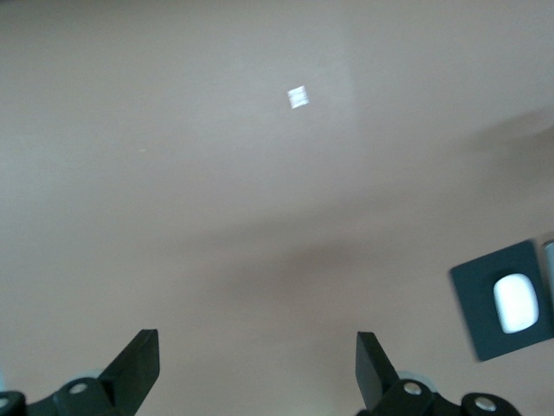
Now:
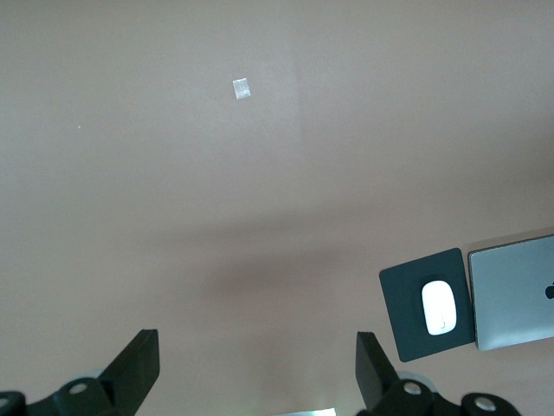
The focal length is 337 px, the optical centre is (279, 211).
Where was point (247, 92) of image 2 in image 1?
[303, 100]
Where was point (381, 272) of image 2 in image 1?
[453, 269]
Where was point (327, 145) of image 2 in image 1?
[387, 145]
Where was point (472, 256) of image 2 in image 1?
[547, 247]
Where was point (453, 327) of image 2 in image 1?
[531, 322]
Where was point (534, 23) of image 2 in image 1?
out of view
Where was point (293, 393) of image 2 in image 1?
hidden
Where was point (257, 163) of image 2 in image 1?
[318, 170]
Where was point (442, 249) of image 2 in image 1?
[516, 241]
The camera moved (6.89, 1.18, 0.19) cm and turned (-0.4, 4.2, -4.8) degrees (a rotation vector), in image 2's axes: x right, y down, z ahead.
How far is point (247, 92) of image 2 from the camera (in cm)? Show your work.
Same point in image 1: (303, 100)
Lens distortion: small
With the camera's turn undone = (303, 100) rotated by (0.4, -4.2, 4.8) degrees = (288, 99)
Disparity in x = 288 - 247 = 41 px
Pixels from centre = 288 - 279 = 9 px
Depth = (focal length × move right - pixels from centre × move ahead) / disparity = (337 × 6.89 - 9 × 0.19) / 41 = (2321.93 - 1.71) / 41 = 2320.22 / 41 = 56.6 cm
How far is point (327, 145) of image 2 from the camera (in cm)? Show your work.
Same point in image 1: (387, 145)
Lens distortion: small
With the camera's turn undone = (387, 145) rotated by (0.4, -4.2, 4.8) degrees = (366, 152)
Disparity in x = 366 - 327 = 39 px
Pixels from centre = 366 - 279 = 87 px
Depth = (focal length × move right - pixels from centre × move ahead) / disparity = (337 × 6.89 - 87 × 0.19) / 39 = (2321.93 - 16.53) / 39 = 2305.4 / 39 = 59.1 cm
